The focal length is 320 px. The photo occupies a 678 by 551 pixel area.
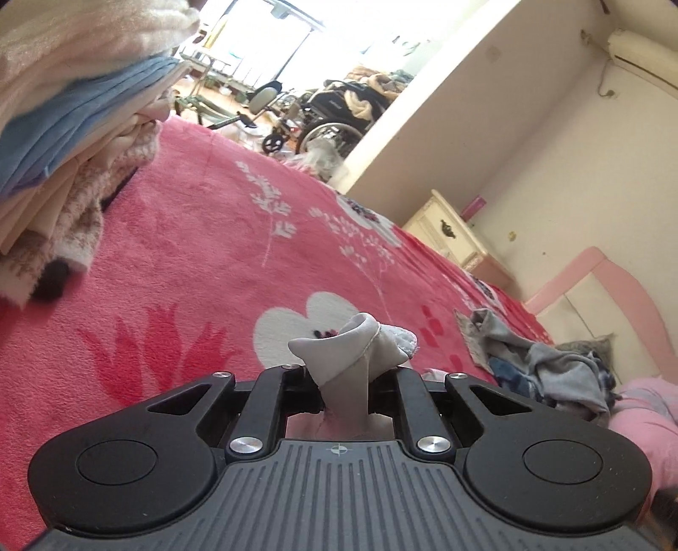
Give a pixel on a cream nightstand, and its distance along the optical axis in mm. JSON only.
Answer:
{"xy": [449, 233], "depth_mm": 1553}

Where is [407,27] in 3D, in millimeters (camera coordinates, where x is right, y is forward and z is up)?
(632, 2247, 2374)

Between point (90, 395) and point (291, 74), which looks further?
point (291, 74)

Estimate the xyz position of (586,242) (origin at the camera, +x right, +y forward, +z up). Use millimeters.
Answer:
(1295, 1294, 199)

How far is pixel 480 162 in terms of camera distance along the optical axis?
179.0 centimetres

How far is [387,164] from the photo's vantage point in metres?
1.693

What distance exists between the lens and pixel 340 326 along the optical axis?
408mm

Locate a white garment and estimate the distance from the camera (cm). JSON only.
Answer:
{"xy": [354, 356], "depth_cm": 10.1}

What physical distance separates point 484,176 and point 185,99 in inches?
71.18

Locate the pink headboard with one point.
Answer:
[615,293]

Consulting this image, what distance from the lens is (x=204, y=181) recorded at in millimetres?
422

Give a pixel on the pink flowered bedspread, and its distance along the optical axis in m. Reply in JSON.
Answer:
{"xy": [191, 263], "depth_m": 0.313}

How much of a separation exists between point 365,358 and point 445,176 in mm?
1929

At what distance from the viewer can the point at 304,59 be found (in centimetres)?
254.4

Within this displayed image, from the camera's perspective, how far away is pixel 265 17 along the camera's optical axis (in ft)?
7.000

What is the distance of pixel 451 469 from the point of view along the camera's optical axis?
0.177 feet

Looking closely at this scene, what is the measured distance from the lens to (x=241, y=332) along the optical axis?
29.8cm

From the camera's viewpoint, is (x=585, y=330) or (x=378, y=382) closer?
(x=378, y=382)

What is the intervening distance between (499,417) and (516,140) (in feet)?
7.238

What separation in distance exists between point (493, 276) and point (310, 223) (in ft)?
4.104
